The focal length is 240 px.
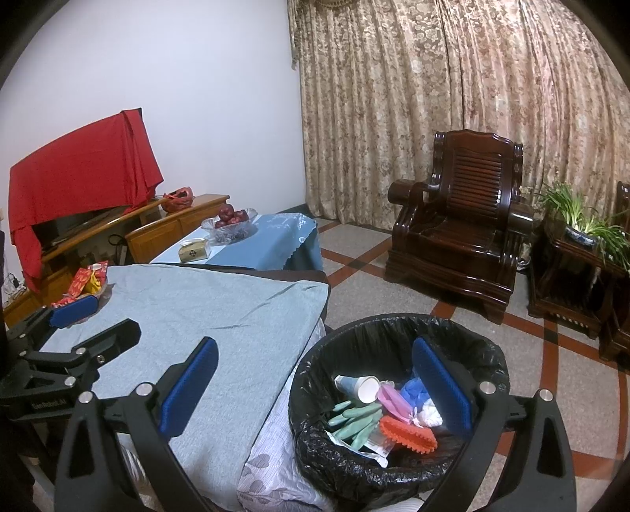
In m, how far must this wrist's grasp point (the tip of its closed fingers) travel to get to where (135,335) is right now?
0.117

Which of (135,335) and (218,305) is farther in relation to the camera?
(218,305)

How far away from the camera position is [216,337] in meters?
0.487

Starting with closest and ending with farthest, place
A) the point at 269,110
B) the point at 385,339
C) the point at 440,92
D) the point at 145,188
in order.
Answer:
1. the point at 385,339
2. the point at 145,188
3. the point at 440,92
4. the point at 269,110

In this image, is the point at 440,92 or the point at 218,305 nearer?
the point at 218,305

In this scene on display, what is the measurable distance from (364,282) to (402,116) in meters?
1.504

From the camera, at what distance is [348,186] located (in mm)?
2410

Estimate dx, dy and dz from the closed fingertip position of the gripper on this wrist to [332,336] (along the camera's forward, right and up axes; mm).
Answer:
(306, 31, -87)

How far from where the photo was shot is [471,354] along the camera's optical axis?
13.53 inches

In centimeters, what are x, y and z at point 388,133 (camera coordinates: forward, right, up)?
(189.1, 67.1, 123.2)

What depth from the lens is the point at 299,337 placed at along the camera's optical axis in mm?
454

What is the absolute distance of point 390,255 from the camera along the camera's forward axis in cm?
143.6

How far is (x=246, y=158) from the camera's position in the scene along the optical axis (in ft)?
6.927

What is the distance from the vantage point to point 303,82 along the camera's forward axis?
85.69 inches

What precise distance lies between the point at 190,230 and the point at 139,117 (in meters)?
0.932

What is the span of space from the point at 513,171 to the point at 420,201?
0.771 metres

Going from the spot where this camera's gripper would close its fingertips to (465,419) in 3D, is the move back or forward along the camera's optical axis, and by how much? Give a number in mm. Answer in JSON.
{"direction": "back", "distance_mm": 69}

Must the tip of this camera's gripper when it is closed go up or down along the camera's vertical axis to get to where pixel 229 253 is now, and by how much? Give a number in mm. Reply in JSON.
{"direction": "up", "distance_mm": 94}

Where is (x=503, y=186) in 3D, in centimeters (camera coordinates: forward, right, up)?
(121.5, 128.4, 56.6)

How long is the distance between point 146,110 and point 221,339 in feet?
6.368

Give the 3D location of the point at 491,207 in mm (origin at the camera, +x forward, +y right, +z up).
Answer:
(1306, 1218, 424)

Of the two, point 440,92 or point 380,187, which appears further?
point 380,187

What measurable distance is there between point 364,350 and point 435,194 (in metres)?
1.521

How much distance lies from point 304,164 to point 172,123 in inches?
63.01

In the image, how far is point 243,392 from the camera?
360 millimetres

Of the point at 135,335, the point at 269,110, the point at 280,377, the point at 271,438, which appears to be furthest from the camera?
the point at 269,110

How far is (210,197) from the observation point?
174.3cm
